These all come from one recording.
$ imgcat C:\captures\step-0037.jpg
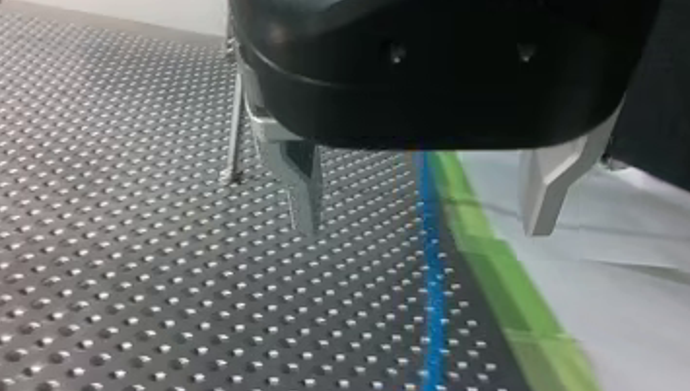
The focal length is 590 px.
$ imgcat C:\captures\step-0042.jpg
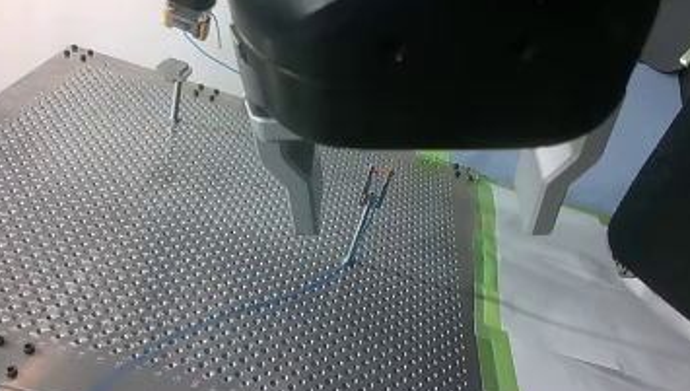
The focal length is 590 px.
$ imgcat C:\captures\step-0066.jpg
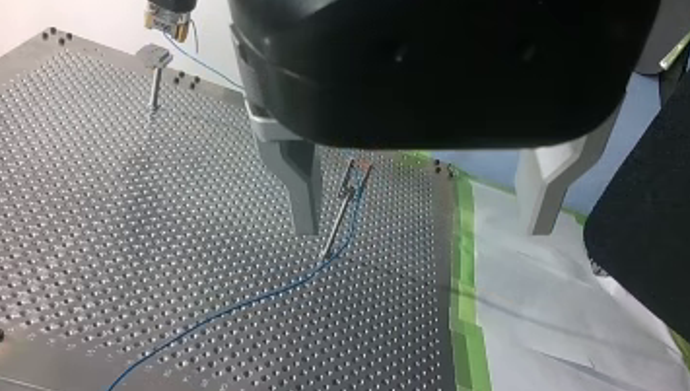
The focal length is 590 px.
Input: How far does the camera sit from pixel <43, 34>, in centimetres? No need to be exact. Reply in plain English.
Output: The estimated depth of pixel <43, 34> from the camera is 111 cm.
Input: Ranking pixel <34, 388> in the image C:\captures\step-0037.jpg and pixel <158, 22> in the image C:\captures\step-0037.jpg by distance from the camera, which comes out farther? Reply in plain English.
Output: Of pixel <34, 388> in the image C:\captures\step-0037.jpg and pixel <158, 22> in the image C:\captures\step-0037.jpg, the one sitting further away is pixel <158, 22> in the image C:\captures\step-0037.jpg.
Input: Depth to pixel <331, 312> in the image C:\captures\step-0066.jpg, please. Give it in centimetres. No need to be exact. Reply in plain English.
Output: Pixel <331, 312> in the image C:\captures\step-0066.jpg sits 78 cm from the camera.
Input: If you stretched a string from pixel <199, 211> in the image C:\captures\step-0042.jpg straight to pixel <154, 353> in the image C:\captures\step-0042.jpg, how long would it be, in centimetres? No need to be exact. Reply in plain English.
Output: From pixel <199, 211> in the image C:\captures\step-0042.jpg to pixel <154, 353> in the image C:\captures\step-0042.jpg it is 26 cm.
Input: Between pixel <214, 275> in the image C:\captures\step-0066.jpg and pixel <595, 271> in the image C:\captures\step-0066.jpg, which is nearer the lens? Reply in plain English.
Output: Between pixel <595, 271> in the image C:\captures\step-0066.jpg and pixel <214, 275> in the image C:\captures\step-0066.jpg, the one closer to the camera is pixel <214, 275> in the image C:\captures\step-0066.jpg.
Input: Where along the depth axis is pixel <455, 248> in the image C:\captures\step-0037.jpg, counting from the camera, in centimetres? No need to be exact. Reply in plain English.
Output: The estimated depth of pixel <455, 248> in the image C:\captures\step-0037.jpg from the camera is 50 cm.
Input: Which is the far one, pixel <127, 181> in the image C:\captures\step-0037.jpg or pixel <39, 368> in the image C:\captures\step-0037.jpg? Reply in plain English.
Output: Checking pixel <127, 181> in the image C:\captures\step-0037.jpg against pixel <39, 368> in the image C:\captures\step-0037.jpg, the farther from the camera turns out to be pixel <127, 181> in the image C:\captures\step-0037.jpg.
